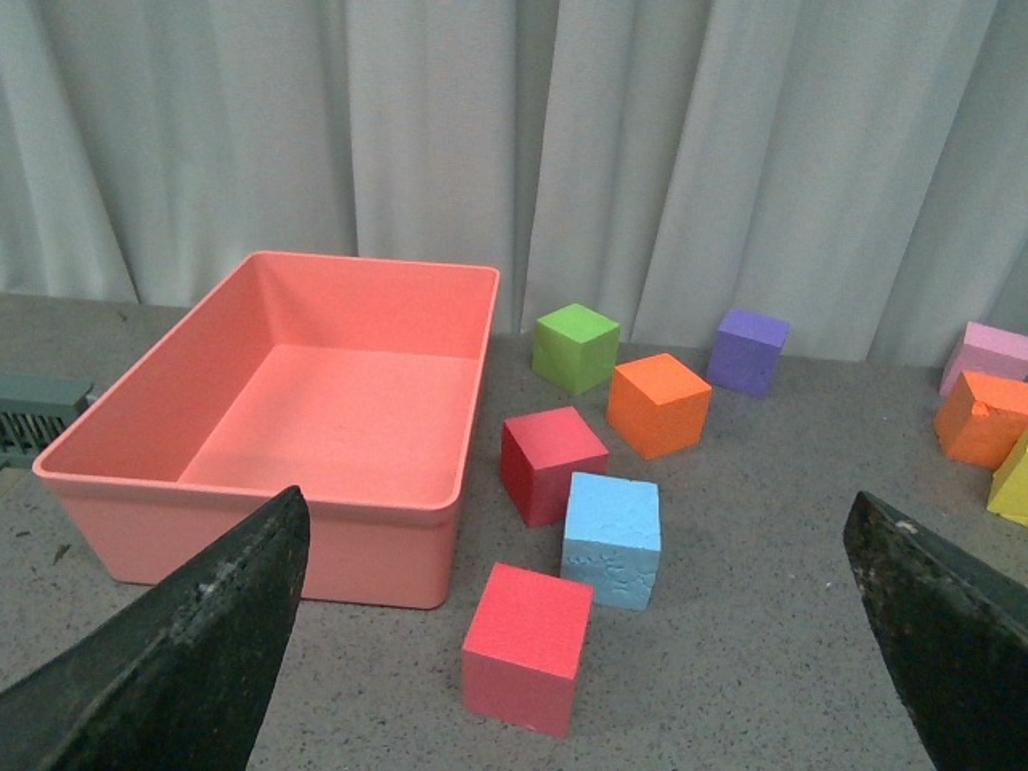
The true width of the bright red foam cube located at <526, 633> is 5.9 cm.
